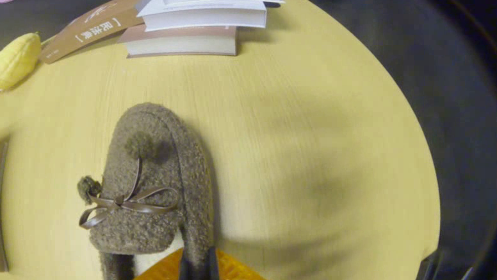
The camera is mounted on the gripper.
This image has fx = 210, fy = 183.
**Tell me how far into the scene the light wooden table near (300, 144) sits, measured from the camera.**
226 mm from the camera.

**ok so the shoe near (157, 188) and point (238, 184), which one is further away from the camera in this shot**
Point (238, 184), it's more distant.

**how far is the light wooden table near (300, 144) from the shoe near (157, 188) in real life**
Somewhere around 158 mm.

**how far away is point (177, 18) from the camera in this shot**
That's 235 mm.

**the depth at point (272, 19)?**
It's about 346 mm away.

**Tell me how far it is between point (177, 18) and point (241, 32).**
Just about 114 mm.

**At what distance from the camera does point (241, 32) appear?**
313 mm, roughly.

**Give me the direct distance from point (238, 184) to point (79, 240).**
About 199 mm, straight-line.

